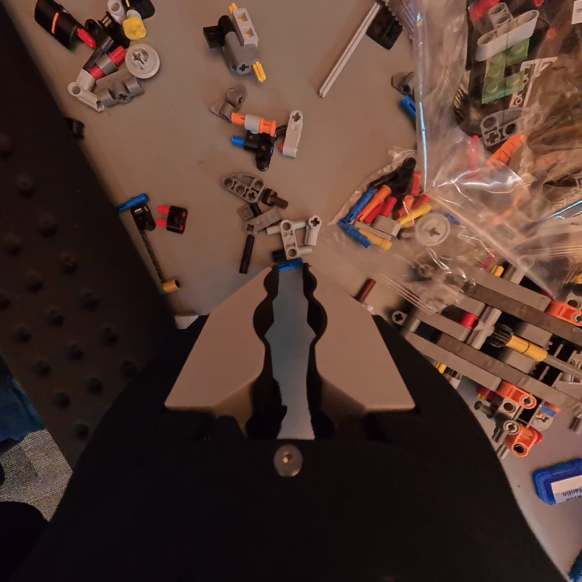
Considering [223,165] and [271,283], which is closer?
[271,283]

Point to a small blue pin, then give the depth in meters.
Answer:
(289,264), 0.153 meters

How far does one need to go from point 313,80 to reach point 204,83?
6.5 centimetres

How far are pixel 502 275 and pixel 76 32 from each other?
27.6 cm

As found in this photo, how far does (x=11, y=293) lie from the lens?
0.443ft

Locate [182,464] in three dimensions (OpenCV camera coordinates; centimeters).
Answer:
(-2.2, 3.4, 4.9)

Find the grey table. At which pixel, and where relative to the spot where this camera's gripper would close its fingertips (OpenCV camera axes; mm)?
(176, 151), offset (-70, -70, -4)

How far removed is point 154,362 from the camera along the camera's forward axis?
75 mm

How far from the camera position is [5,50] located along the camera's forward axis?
0.416ft

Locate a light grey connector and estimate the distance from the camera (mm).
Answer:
[292, 234], 148 mm

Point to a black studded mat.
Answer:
[63,252]

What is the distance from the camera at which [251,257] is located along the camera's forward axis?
0.508 feet

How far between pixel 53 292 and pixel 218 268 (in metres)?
0.087

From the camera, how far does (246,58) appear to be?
0.429 feet

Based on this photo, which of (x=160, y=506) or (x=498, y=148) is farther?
(x=498, y=148)

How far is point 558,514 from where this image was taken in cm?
16.9

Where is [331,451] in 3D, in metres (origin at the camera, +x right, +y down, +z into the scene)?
(0.008, 0.033, 0.051)

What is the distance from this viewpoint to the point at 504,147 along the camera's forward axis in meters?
0.134

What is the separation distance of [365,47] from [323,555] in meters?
0.214

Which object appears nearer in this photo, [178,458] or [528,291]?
[178,458]

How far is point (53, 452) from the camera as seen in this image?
0.933 m
